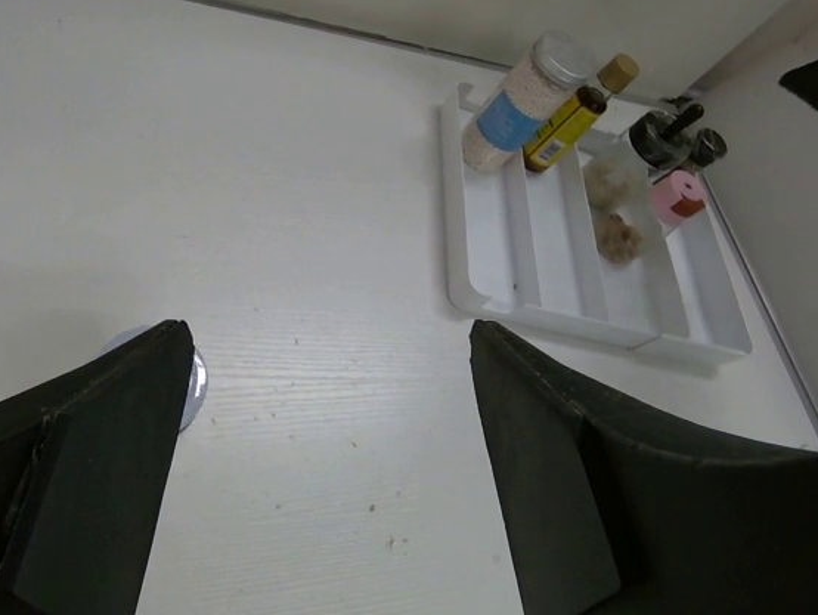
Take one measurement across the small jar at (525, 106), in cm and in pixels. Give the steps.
Real span ≈ 5.4 cm
Endpoints: (501, 83), (542, 122)
Span in the image = √((542 − 501)² + (122 − 83)²) = 57 px
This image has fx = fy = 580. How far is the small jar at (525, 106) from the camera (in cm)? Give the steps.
Depth = focal length × real span ÷ span in the image = 580 × 5.4 ÷ 57 = 54.9 cm
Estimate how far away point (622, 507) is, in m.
0.07
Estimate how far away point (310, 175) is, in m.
0.54
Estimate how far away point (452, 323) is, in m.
0.52
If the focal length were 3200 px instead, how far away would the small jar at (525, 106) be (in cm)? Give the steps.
Depth = focal length × real span ÷ span in the image = 3200 × 5.4 ÷ 57 = 303.2 cm
